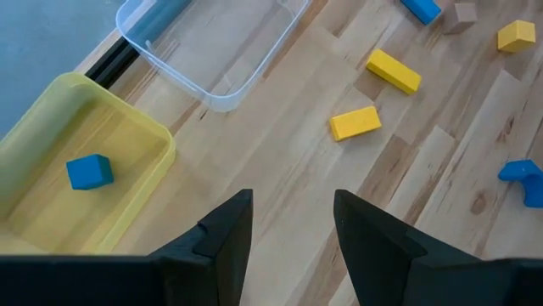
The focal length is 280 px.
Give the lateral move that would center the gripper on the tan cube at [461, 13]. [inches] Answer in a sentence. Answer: The horizontal offset in the image from the tool tip to the tan cube at [461, 13] is 9.8 inches to the right.
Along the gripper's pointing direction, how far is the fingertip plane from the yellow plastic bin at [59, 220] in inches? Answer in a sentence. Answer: To be level with the yellow plastic bin, the gripper must still advance 6.1 inches.
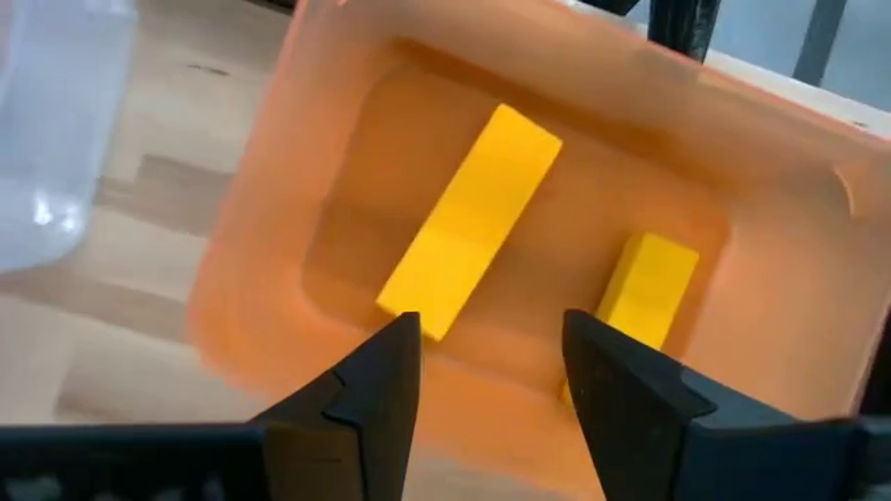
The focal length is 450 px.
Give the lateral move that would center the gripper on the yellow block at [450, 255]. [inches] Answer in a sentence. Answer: The horizontal offset in the image from the tool tip to the yellow block at [450, 255] is 0.5 inches to the left.
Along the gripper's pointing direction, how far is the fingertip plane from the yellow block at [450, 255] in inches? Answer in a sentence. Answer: To be level with the yellow block at [450, 255], the gripper must still advance 2.6 inches.
